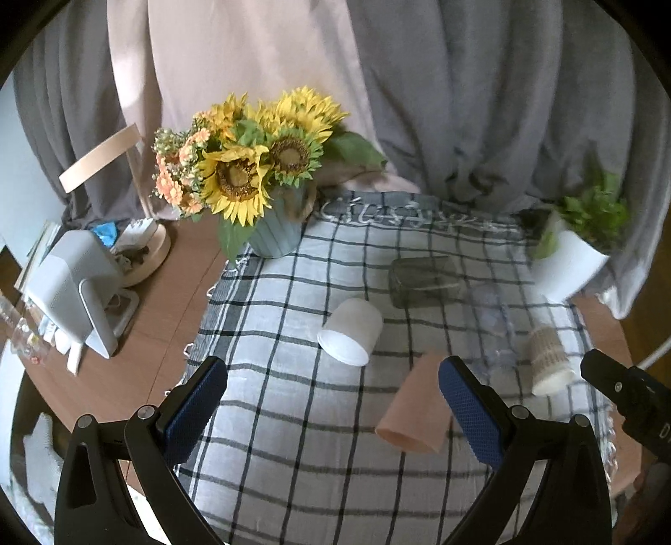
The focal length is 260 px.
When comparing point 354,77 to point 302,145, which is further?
point 354,77

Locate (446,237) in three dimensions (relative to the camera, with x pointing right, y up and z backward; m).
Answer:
(0.228, 0.095, -0.475)

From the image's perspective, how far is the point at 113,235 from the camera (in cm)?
52.9

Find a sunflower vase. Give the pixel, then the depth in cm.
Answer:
[273, 235], 39.8 cm

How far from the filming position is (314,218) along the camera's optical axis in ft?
1.681

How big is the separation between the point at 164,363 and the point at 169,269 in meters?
0.212

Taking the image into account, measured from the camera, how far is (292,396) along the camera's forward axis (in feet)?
0.974

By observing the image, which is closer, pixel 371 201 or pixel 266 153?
pixel 266 153

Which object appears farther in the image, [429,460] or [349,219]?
[349,219]

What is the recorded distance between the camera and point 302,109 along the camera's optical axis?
28.9 centimetres

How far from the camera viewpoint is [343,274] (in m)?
0.421

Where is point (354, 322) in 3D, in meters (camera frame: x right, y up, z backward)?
(0.025, -0.042, -0.293)

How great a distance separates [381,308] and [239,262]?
258 mm

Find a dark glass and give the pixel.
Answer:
(424, 282)

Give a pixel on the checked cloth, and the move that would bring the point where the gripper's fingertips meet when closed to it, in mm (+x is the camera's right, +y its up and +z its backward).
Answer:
[294, 440], offset (-45, -148, -131)

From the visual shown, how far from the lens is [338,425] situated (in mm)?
273

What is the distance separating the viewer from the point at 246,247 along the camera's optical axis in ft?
1.548

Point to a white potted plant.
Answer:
(566,268)

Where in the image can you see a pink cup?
(413, 413)

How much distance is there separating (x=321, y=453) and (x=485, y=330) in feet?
0.956

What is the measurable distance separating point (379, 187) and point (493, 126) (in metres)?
0.273

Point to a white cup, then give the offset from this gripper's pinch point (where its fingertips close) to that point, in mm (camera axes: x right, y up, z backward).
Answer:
[352,331], offset (23, -17, -154)

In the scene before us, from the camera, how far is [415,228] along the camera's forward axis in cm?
48.7
